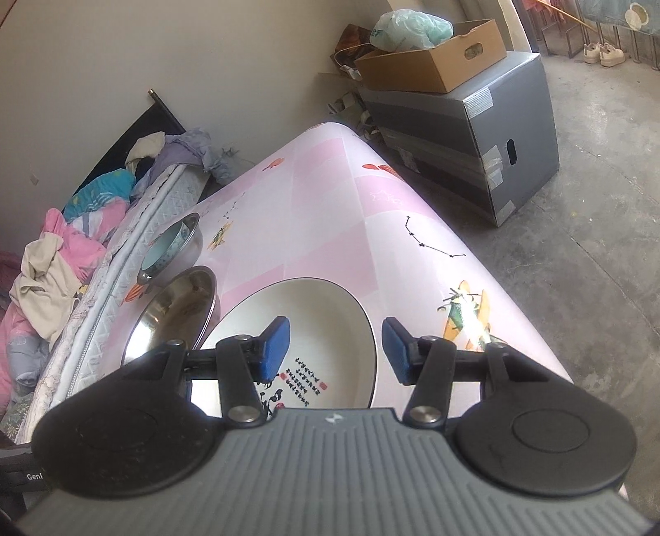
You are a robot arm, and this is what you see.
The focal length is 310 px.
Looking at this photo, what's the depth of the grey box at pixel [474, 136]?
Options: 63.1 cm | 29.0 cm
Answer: 63.1 cm
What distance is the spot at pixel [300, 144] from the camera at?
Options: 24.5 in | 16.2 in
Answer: 24.5 in
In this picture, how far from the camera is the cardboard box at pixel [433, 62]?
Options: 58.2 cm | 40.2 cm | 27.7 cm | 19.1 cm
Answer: 58.2 cm
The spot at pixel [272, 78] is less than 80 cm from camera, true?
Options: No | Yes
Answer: No
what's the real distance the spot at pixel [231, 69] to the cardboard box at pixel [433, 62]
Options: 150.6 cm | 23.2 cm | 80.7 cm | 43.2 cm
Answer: 150.6 cm
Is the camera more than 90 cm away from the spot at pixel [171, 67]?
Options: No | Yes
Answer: Yes
